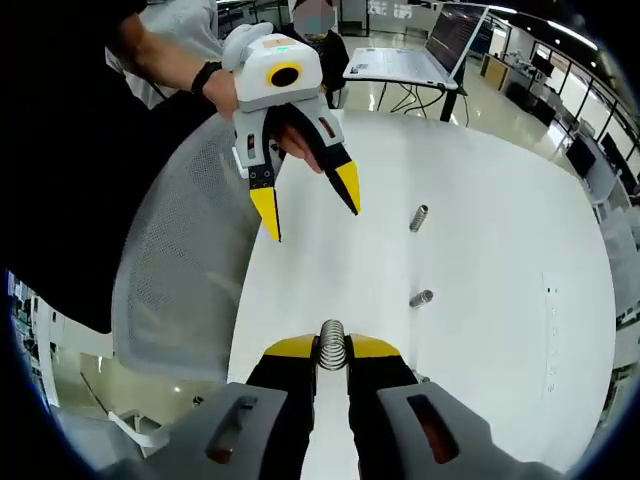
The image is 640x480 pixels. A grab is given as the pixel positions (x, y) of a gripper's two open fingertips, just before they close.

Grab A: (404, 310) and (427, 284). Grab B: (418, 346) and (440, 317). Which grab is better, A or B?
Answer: A

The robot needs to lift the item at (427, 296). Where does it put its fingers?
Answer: [[412, 288], [426, 312]]

